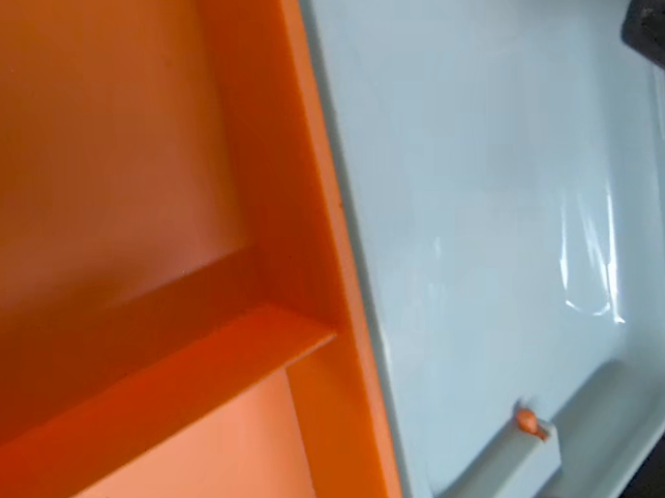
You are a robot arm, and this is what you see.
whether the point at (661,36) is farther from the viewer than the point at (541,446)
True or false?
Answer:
False.
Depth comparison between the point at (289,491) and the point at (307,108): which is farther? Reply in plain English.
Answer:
Looking at the point at (289,491) and the point at (307,108), the one further back is the point at (289,491).
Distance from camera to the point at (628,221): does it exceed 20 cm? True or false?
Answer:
True.
